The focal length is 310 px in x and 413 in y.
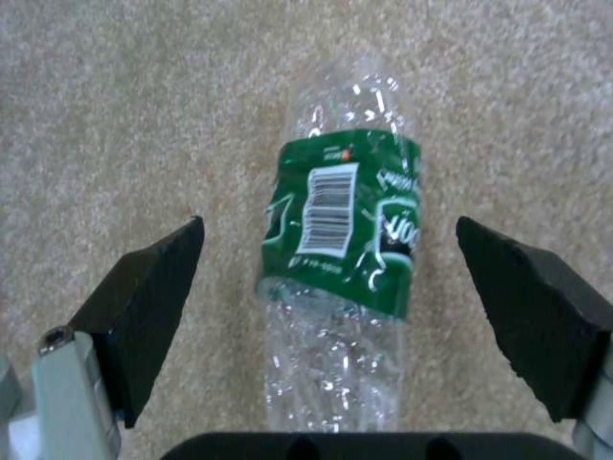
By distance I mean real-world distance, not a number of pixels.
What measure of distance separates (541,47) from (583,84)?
2.4 cm

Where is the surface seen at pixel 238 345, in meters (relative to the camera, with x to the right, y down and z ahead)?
(-0.041, 0.052, 0.184)

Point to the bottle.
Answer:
(341, 269)

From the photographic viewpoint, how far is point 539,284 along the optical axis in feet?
0.276

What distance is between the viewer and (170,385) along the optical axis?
187 mm

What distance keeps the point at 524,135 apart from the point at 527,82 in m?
0.023

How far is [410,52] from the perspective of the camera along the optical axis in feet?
0.592

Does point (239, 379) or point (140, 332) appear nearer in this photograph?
point (140, 332)

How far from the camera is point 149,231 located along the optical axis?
0.207 m

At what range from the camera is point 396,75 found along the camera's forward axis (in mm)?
180

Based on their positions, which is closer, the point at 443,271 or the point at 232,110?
the point at 443,271

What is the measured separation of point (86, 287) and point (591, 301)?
0.835 ft

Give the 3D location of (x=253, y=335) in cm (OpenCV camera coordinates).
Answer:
(-3.2, 4.6, 18.3)

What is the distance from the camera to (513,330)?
94 mm

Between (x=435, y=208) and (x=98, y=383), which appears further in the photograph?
(x=435, y=208)

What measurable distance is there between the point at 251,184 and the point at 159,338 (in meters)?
0.121

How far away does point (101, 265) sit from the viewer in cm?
20.8

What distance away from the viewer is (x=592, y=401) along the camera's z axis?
72 mm
